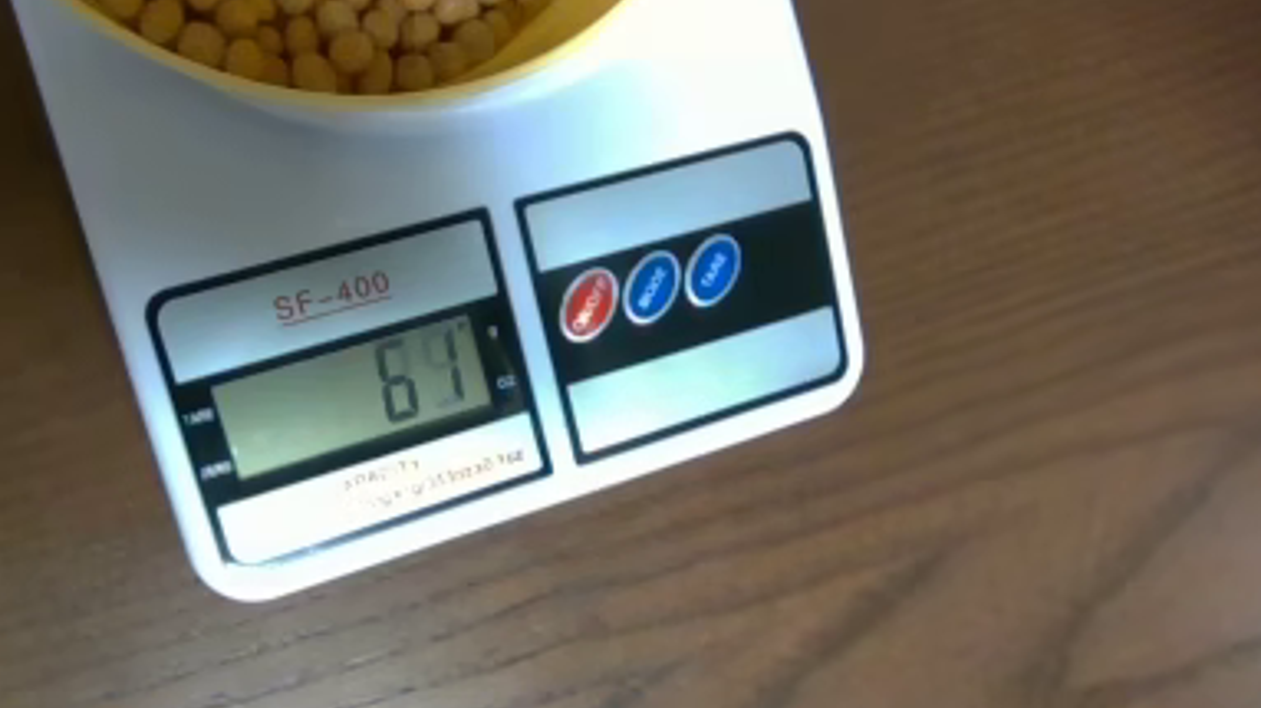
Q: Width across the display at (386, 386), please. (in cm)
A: 1.8 cm
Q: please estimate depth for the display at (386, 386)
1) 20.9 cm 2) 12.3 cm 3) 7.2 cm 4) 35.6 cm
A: 1
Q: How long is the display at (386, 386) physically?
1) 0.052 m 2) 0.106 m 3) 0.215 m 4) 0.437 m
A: 1
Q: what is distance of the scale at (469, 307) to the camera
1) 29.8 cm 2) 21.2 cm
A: 2
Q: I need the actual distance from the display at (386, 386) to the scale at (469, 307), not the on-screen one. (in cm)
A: 2.3 cm
